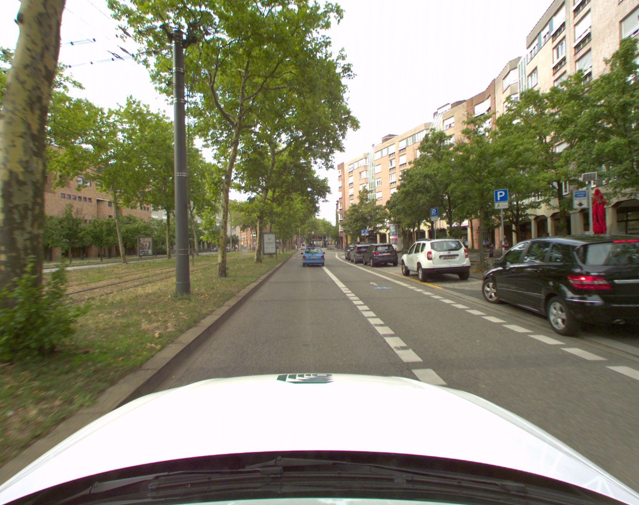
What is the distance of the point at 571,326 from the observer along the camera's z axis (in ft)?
18.1

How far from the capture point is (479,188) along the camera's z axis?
14779mm

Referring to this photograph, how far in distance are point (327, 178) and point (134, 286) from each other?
25.3 m

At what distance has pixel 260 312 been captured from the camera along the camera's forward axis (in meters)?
7.74

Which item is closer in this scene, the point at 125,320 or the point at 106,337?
the point at 106,337

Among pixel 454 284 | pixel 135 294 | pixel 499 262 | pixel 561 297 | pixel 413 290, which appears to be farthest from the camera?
pixel 454 284

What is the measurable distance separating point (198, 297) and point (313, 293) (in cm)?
363

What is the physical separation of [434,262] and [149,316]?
9.97 meters

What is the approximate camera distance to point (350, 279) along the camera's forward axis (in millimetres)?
15126

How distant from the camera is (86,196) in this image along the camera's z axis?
6422cm

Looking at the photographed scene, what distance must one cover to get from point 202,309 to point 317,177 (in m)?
28.4

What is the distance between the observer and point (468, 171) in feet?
47.2

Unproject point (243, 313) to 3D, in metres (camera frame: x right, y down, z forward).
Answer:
(-1.73, 1.35, 7.46)

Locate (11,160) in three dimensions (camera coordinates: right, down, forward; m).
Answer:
(-3.51, -1.03, 3.60)

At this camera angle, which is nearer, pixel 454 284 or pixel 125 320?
pixel 125 320

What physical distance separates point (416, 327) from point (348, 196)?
74773 mm

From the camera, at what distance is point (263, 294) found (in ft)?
33.7

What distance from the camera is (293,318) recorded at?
23.0ft

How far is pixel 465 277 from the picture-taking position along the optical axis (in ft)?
43.2

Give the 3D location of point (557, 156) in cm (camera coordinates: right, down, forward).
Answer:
(1392, -557, 2057)

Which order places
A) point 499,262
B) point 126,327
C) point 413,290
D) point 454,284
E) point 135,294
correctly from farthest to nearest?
1. point 454,284
2. point 413,290
3. point 135,294
4. point 499,262
5. point 126,327

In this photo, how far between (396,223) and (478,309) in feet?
120
